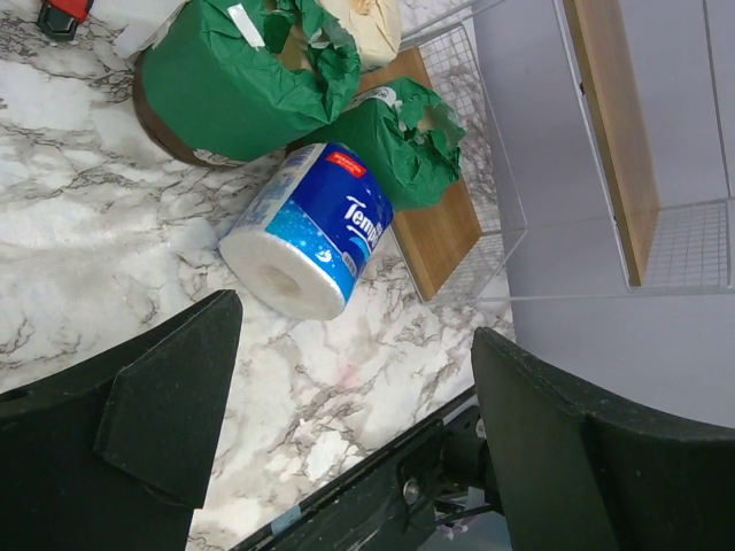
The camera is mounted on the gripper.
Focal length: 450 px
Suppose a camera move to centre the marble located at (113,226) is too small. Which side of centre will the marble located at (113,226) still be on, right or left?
Left

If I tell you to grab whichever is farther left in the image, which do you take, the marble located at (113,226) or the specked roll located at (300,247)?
The marble

